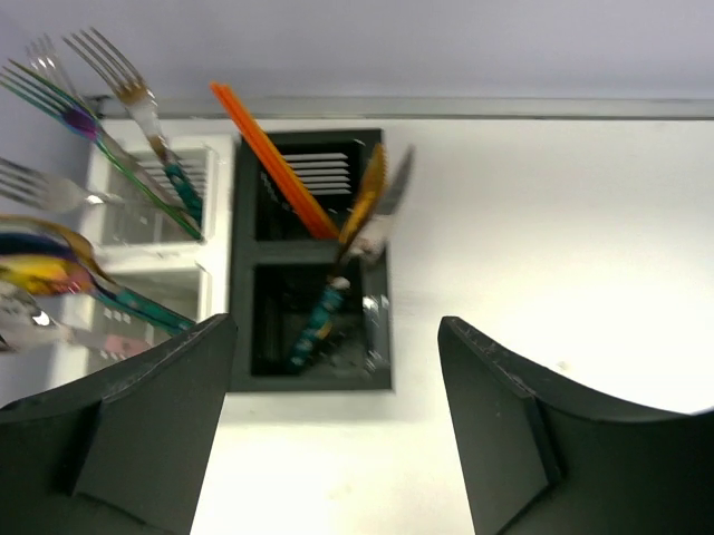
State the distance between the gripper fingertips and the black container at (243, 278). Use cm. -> 15.8
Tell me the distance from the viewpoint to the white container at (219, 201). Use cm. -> 30.6
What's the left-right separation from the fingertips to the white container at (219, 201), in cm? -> 8.9 to the left
